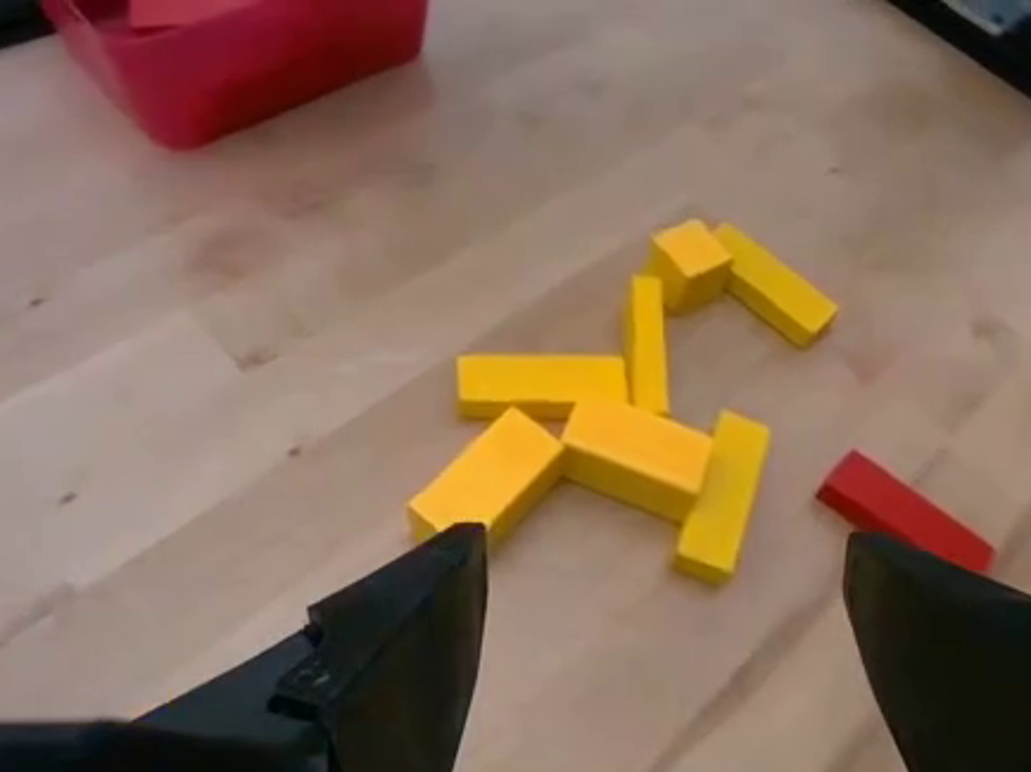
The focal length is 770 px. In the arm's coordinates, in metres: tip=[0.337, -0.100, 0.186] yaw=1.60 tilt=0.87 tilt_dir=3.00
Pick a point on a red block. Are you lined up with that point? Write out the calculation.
Red block: pixel (868, 497)
Where the gripper would land if lowered straight down: (518, 745)
Error right in the picture ≈ 0.148 m
Error up in the picture ≈ 0.102 m
Picture right, in the arm's axes = (cos(yaw), sin(yaw)) = (cos(1.60), sin(1.60)) = (-0.029, 1.000)
Picture up, in the arm's axes = (-sin(yaw), cos(yaw)) = (-1.000, -0.029)
Move = error right · picture right + error up · picture up = 0.148 · (-0.029, 1.000) + 0.102 · (-1.000, -0.029) = (-0.106, 0.145) m
Goal = tip + move = (0.337, -0.100) + (-0.106, 0.145) = (0.231, 0.045) m
Length of the move = √((-0.106)² + 0.145²) = 0.180 m
Lined up (within 0.02 m)? 0.180 ≥ 0.02, so no
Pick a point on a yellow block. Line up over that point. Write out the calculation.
Yellow block: pixel (637, 454)
Where the gripper would land if lowered straight down: (518, 745)
Error right in the picture ≈ 0.041 m
Error up in the picture ≈ 0.108 m
Picture right, in the arm's axes = (cos(yaw), sin(yaw)) = (cos(1.60), sin(1.60)) = (-0.029, 1.000)
Picture up, in the arm's axes = (-sin(yaw), cos(yaw)) = (-1.000, -0.029)
Move = error right · picture right + error up · picture up = 0.041 · (-0.029, 1.000) + 0.108 · (-1.000, -0.029) = (-0.109, 0.038) m
Goal = tip + move = (0.337, -0.100) + (-0.109, 0.038) = (0.228, -0.062) m
Length of the move = √((-0.109)² + 0.038²) = 0.115 m
Lined up before the move (within 0.02 m)? 0.115 ≥ 0.02, so no
